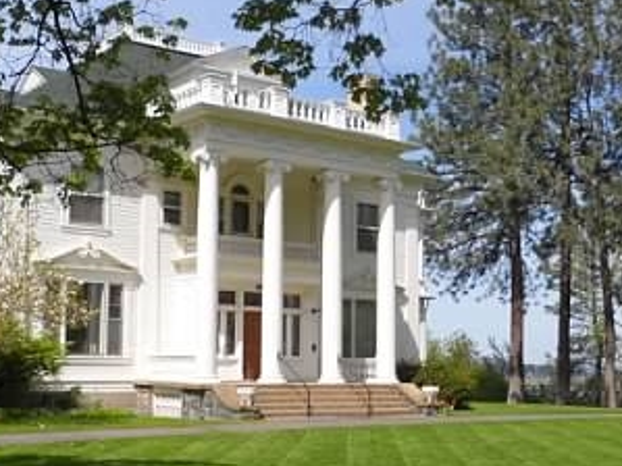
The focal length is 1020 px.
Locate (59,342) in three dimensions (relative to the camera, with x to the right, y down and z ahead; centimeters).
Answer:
(-676, 293, 2730)

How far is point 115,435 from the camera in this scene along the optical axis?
20156 millimetres

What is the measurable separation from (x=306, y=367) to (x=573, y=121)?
15970 mm

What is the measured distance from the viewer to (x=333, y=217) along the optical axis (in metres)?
30.9

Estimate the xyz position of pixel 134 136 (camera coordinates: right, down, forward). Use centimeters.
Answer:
(-193, -105, 1119)

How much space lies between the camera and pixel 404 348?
3598cm

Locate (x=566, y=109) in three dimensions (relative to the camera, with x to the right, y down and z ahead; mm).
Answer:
(10086, -4868, 40865)

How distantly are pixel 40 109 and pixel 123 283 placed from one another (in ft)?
62.7

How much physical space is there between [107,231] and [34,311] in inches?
176

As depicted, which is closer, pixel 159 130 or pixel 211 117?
pixel 159 130

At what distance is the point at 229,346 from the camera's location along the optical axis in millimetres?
31543

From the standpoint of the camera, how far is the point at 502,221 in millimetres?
43991

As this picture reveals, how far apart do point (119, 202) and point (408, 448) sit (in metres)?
14.4

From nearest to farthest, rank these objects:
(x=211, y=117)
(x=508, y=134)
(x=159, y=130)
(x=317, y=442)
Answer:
(x=159, y=130) → (x=317, y=442) → (x=211, y=117) → (x=508, y=134)

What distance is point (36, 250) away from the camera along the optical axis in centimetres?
2740

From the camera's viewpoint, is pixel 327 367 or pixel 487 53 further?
pixel 487 53

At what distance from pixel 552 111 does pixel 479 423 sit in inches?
731

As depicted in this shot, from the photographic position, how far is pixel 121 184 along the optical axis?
1133 cm

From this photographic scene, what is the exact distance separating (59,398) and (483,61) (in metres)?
23.3

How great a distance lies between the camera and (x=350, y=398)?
97.1 ft

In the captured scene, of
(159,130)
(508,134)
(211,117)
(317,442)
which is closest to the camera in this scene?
(159,130)

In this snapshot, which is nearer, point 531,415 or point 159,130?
point 159,130

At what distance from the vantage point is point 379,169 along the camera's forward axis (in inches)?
1265
